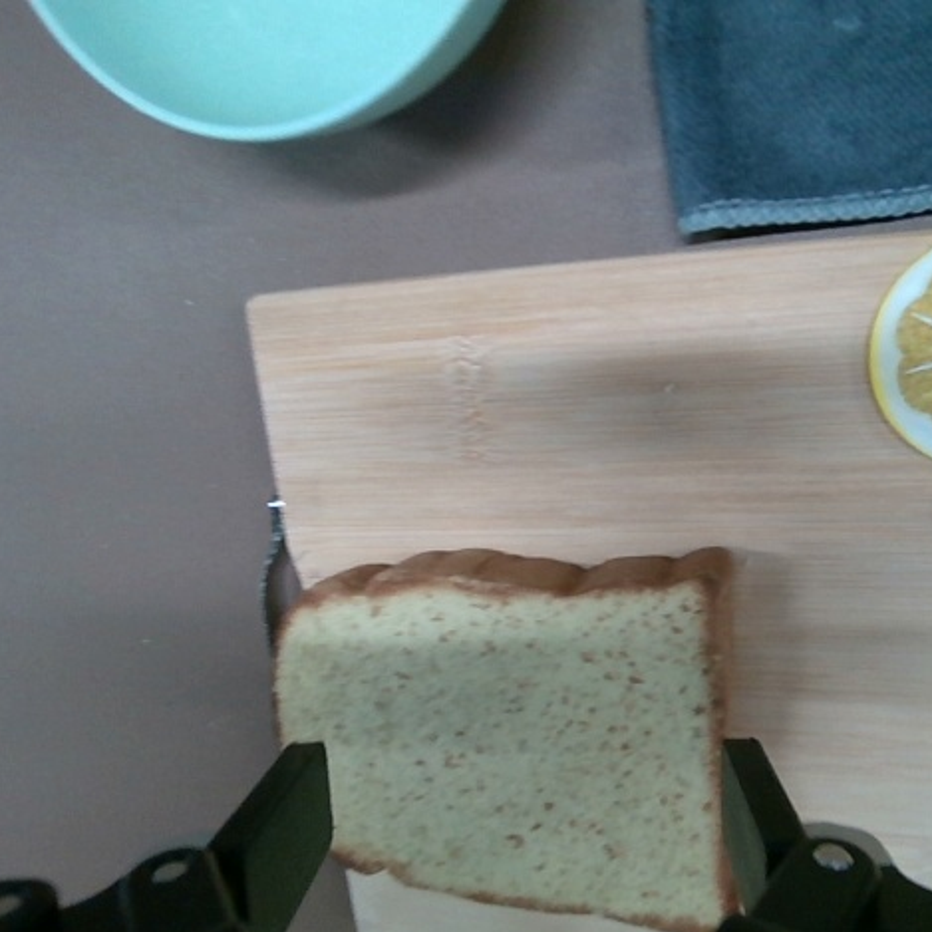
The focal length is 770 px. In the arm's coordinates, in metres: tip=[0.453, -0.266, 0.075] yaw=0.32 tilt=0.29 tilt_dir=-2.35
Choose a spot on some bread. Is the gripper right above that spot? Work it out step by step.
Bread: at (517, 714)
Spot straight below the gripper: (583, 653)
Error right in the picture ≈ -0.020 m
Error up in the picture ≈ -0.022 m
Picture right, in the arm's axes = (cos(yaw), sin(yaw)) = (cos(0.32), sin(0.32)) = (0.949, 0.315)
Picture up, in the arm's axes = (-sin(yaw), cos(yaw)) = (-0.315, 0.949)
Move = error right × picture right + error up × picture up = -0.020 × (0.949, 0.315) + (-0.022) × (-0.315, 0.949) = (-0.012, -0.027) m
Target = tip + move = (0.453, -0.266) + (-0.012, -0.027) = (0.441, -0.293) m
Distance to move = √((-0.012)² + (-0.027)²) = 0.030 m
Lined up (within 0.02 m)? 0.030 ≥ 0.02, so no
